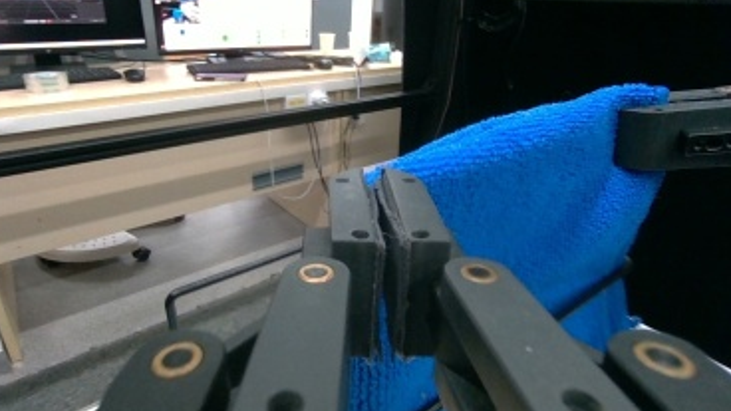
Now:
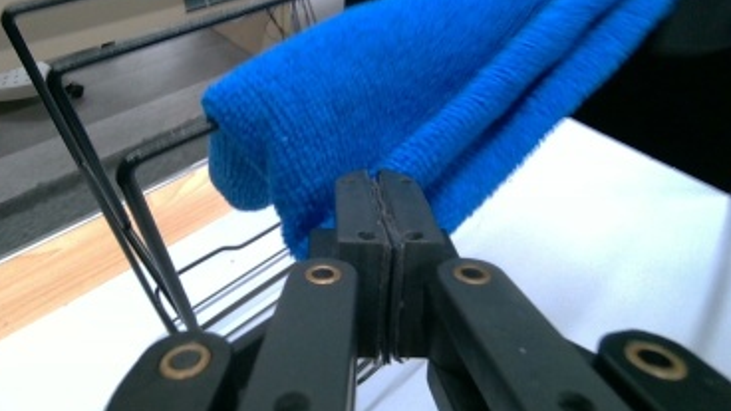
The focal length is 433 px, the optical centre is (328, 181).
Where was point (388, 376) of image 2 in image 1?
out of view
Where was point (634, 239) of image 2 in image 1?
out of view
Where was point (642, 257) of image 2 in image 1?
out of view
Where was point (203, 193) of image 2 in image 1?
hidden
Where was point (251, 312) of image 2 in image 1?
out of view
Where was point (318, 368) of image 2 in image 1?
on the gripper
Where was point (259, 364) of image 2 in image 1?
on the gripper
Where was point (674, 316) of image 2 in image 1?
out of view
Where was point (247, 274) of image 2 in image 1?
out of view
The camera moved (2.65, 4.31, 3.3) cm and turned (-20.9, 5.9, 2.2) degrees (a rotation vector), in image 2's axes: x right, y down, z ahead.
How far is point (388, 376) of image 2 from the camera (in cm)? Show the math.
Same point in image 1: out of view, so can't triangulate
Depth by eye ≈ 32.4 cm
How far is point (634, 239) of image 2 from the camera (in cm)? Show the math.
Same point in image 1: out of view, so can't triangulate
Depth by eye ≈ 43.2 cm
